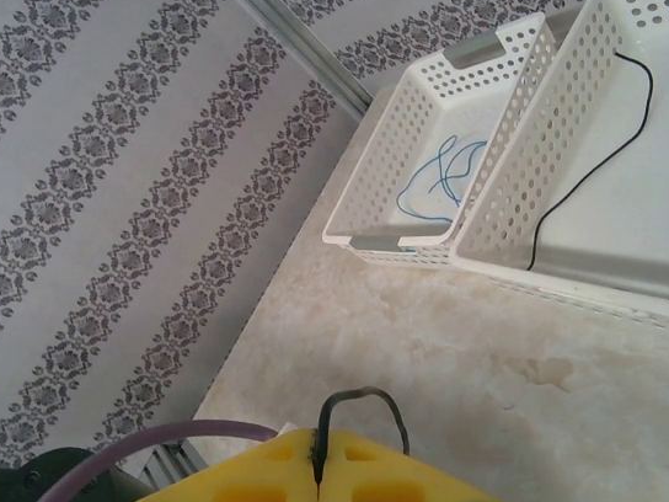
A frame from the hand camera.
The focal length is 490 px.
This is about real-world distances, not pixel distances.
Operator: The spot at [506, 492] to the spot at [541, 309], how far?
Robot: 0.159 m.
Operator: From the camera's viewpoint, is the spot at [506, 492] closer in than the spot at [281, 257]?
Robot: Yes.
Operator: Is it the case that the spot at [541, 309] is closer to the camera than the spot at [37, 166]?
Robot: Yes.
Operator: distance from camera to the spot at [80, 58]?
Robot: 0.693 m.
Operator: What distance separates the spot at [171, 79] from the camera?
Robot: 0.769 m.
